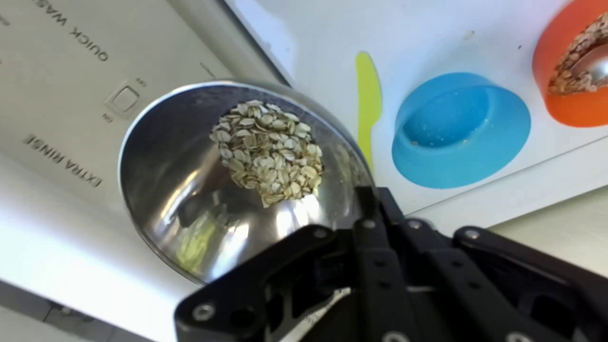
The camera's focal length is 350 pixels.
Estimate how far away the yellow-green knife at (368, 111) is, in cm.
35.0
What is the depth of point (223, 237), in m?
0.212
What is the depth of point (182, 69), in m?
0.255
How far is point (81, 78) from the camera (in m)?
0.207
